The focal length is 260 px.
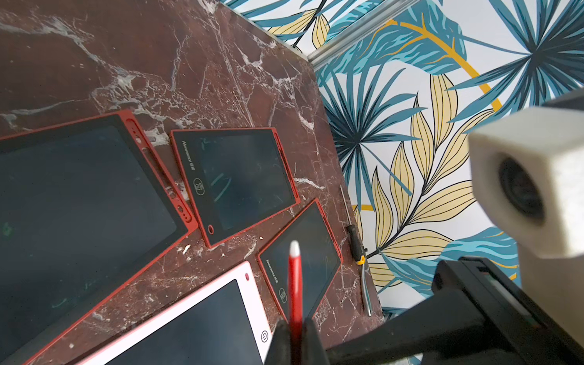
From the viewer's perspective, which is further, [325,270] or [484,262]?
[325,270]

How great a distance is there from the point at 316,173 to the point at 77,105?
43.5 cm

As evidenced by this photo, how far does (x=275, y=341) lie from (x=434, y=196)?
678 millimetres

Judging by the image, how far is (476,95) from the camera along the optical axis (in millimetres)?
595

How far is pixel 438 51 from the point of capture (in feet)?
2.086

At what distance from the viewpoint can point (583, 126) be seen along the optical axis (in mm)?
58

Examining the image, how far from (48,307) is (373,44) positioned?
80.0 centimetres

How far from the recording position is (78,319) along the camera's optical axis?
8.16 inches

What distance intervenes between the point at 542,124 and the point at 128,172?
30.7cm

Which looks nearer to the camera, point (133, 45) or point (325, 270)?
point (133, 45)

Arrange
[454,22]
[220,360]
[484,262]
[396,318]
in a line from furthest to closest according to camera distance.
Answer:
[454,22] → [220,360] → [484,262] → [396,318]

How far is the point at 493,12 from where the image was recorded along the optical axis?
0.572 m

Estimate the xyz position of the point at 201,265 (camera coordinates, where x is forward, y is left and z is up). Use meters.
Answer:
(0.307, 0.106, -0.091)

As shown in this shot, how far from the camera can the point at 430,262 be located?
2.197 feet

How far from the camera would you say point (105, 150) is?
257mm

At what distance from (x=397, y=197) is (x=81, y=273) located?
2.201ft

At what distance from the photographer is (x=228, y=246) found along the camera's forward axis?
346 mm

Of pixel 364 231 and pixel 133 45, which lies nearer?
pixel 133 45

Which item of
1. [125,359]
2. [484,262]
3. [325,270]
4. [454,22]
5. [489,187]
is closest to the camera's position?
[489,187]

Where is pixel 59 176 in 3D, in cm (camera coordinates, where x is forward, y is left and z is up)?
(22.3, 19.6, 0.5)

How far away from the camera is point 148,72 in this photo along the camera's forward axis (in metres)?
0.323

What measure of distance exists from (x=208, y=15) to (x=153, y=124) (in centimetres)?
24.5

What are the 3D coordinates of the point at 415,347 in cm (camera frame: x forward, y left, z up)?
(10.2, -4.8, -6.0)
